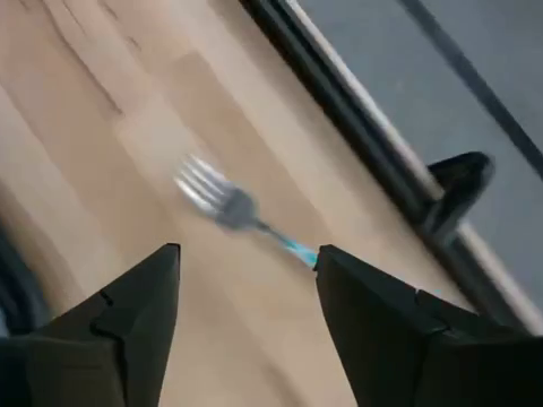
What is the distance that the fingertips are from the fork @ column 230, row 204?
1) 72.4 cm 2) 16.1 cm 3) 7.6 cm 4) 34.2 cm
2
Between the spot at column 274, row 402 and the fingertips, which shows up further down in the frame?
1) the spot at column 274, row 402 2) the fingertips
1
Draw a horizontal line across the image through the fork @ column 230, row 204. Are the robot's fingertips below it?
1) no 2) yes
2
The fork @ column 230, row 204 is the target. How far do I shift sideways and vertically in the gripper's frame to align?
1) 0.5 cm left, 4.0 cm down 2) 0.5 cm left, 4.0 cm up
1
